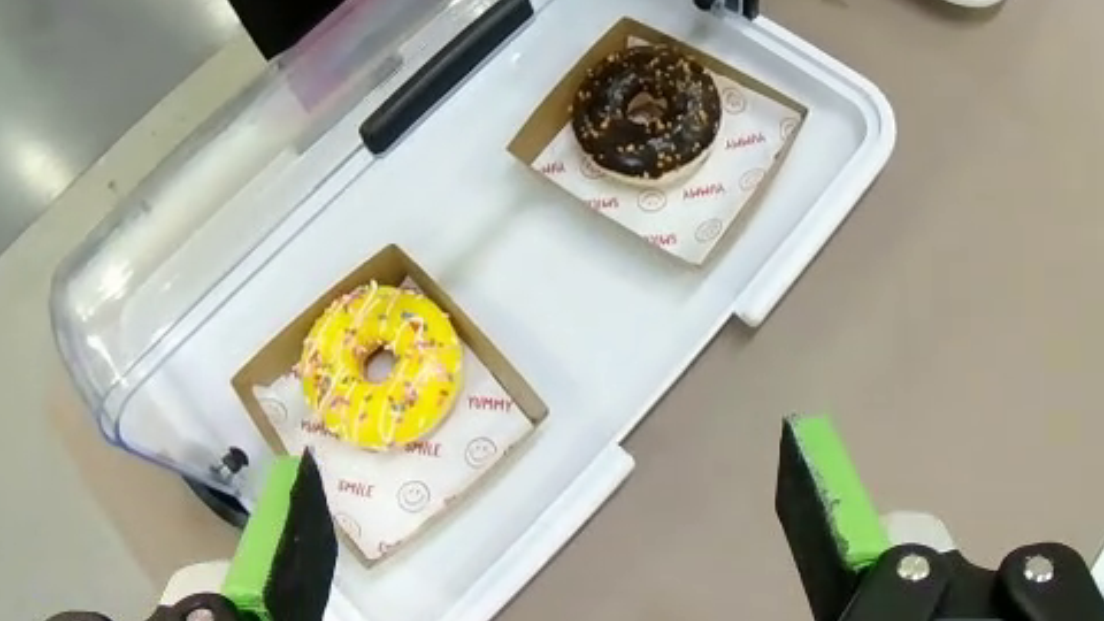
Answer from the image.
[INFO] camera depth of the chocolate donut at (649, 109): 51.9 cm
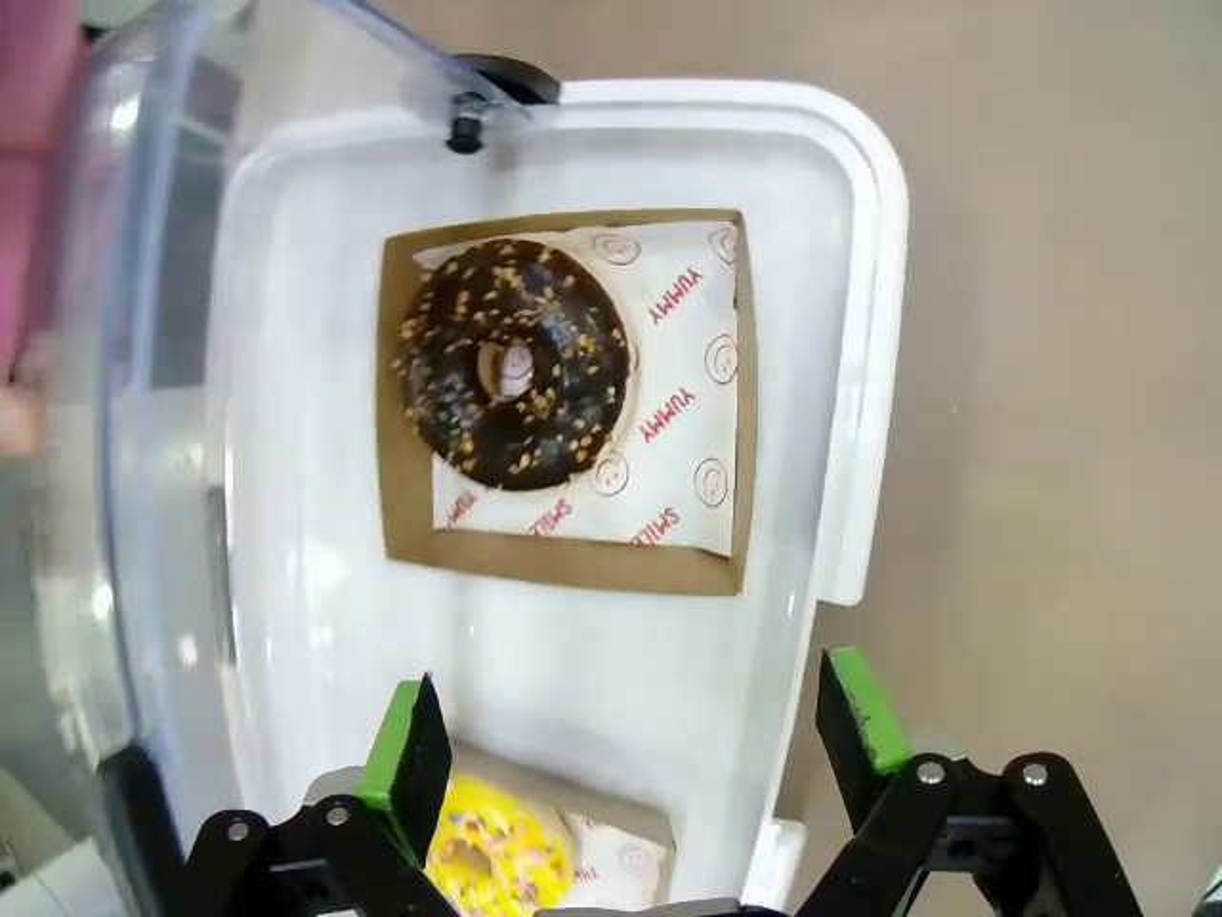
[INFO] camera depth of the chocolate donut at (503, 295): 23.2 cm
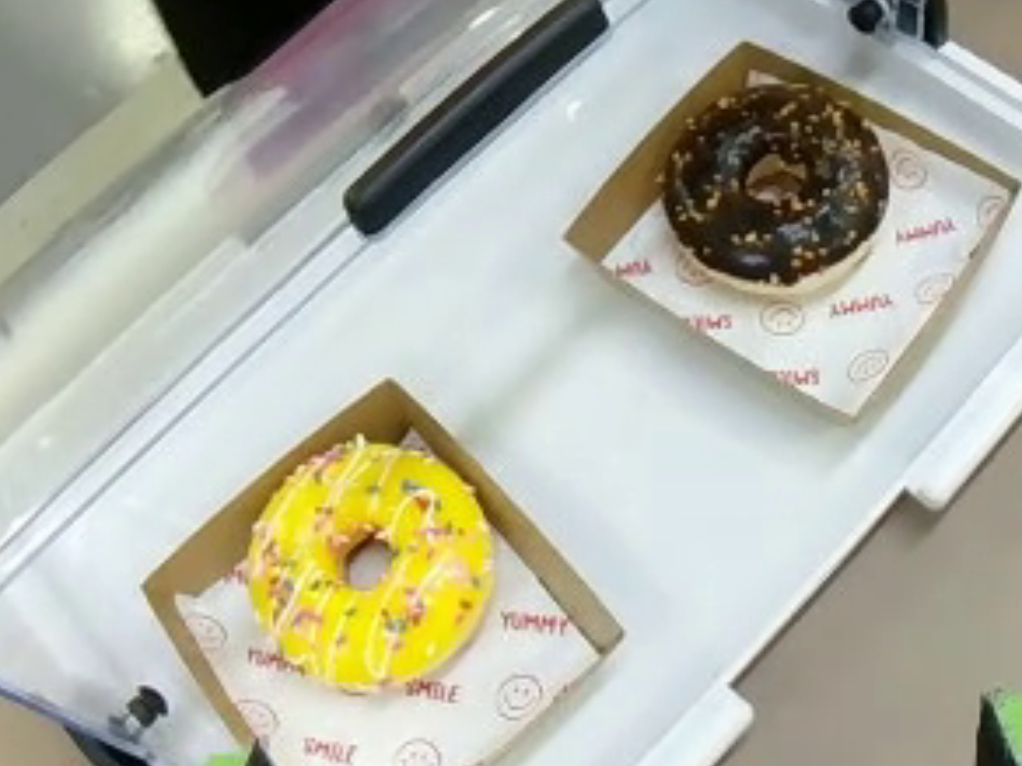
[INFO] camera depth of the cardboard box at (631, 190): 53.0 cm
